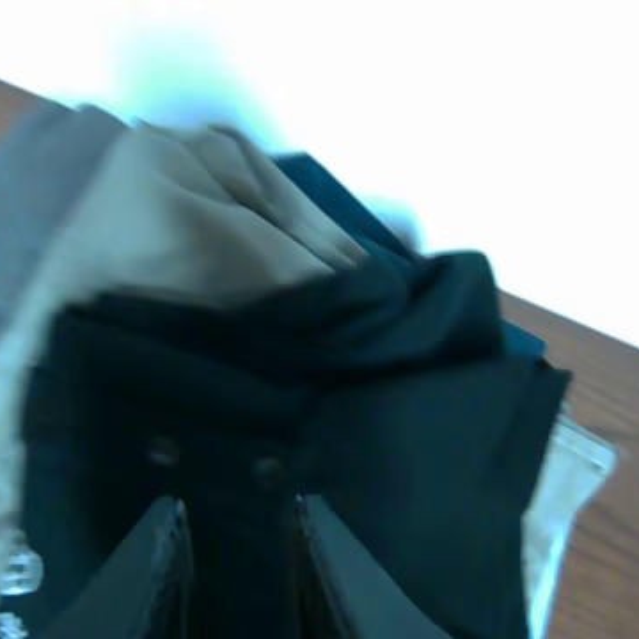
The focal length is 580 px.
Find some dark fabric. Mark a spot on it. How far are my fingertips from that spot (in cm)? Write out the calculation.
Where the fingertips would meet: pixel (234, 524), depth: about 9.5 cm
Dark fabric: pixel (348, 393), depth: about 22.7 cm
Ahead = object depth - fingertip depth = 22.7 - 9.5 = 13.2 cm
Right of the fingertips: about 4.3 cm
Down from the fingertips: about -0.5 cm
Total distance = sqrt(ahead^2 + right^2 + down^2) = sqrt(13.2^2 + 4.3^2 + (-0.5)^2) = 13.9 cm
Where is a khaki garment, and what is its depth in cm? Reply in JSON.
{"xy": [190, 228], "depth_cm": 25.3}
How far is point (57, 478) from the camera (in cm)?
20.7
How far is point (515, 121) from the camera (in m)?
0.269
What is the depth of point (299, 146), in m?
0.333
